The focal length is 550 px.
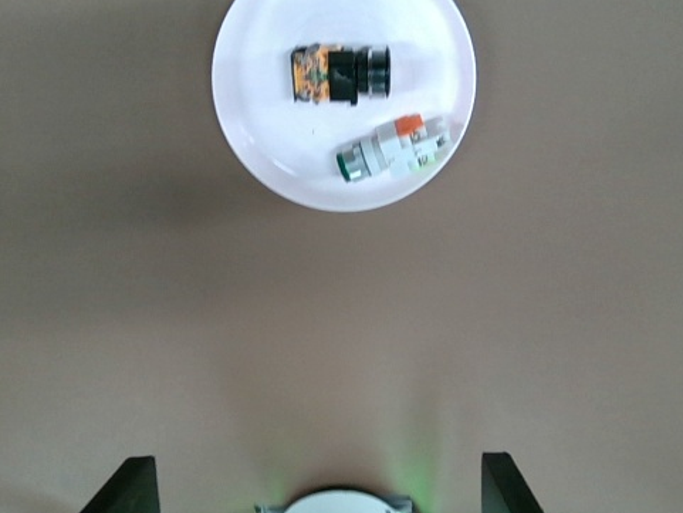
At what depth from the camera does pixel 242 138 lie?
41.0 cm

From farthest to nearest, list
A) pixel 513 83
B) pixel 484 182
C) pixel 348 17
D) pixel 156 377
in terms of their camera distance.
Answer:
pixel 156 377
pixel 484 182
pixel 513 83
pixel 348 17

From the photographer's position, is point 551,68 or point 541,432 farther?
point 541,432

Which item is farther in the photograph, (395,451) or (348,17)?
(395,451)

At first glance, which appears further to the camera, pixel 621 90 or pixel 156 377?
pixel 156 377

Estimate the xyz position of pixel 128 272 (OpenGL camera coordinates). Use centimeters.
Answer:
(-18.6, -1.4, -48.5)

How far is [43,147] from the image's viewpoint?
1.397 feet

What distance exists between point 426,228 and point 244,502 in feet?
1.362

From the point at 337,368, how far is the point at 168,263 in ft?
0.625

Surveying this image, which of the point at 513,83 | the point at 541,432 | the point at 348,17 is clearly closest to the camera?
the point at 348,17

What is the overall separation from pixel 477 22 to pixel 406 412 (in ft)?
1.257

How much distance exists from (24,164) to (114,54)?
119 mm

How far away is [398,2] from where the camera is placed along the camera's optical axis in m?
0.368

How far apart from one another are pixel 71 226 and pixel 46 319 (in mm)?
107

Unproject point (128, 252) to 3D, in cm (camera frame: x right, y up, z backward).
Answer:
(-18.2, 0.4, -47.5)

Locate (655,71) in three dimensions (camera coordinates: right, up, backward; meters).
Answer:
(0.230, 0.136, -0.396)

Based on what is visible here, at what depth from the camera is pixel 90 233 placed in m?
0.465

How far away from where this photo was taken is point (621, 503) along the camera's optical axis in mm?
662

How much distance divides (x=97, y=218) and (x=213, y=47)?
17.4 centimetres

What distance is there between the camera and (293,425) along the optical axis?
0.585m

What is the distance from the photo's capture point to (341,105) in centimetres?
40.7

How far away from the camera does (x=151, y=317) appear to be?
0.510 metres

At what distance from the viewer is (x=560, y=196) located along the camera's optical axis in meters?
0.448
